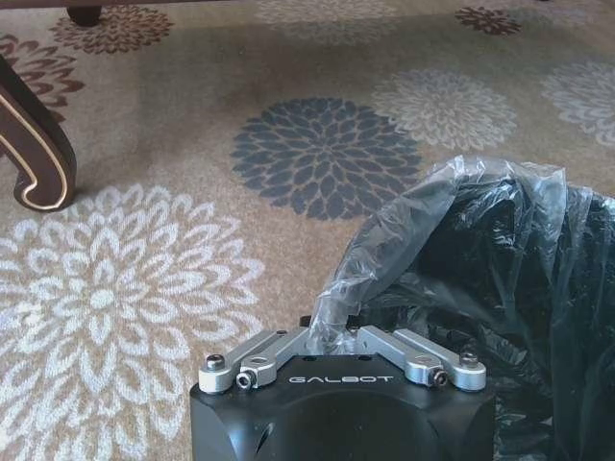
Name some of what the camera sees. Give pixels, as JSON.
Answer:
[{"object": "grey plastic liner", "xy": [404, 220]}]

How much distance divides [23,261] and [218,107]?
18.80 inches

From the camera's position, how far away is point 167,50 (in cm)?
97.1

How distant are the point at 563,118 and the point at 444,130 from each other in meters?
0.313

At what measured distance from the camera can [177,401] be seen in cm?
45.2

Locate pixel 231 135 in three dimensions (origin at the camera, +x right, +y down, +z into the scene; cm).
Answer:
(-15.9, -20.4, 77.1)

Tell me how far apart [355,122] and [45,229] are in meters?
0.614

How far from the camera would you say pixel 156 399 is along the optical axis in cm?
45.2

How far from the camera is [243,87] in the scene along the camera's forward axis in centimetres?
88.2

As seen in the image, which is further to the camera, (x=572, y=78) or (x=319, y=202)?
(x=572, y=78)

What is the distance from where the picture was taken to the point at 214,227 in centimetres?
62.1

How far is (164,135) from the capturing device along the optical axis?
75.7 cm

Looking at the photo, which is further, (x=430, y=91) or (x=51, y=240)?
(x=430, y=91)

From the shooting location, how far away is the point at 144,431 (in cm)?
43.0

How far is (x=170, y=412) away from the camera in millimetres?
444

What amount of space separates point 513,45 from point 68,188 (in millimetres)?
1217

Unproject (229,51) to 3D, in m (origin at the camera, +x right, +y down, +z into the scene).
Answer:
(-0.209, -0.483, 0.985)

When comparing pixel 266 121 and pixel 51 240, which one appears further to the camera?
pixel 266 121
